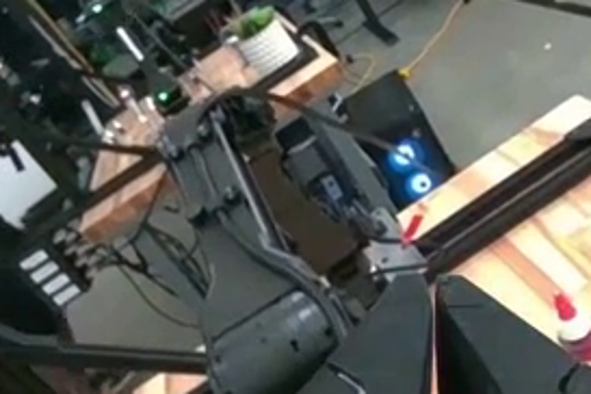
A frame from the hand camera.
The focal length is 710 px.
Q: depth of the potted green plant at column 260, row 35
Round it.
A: 76in, roughly.
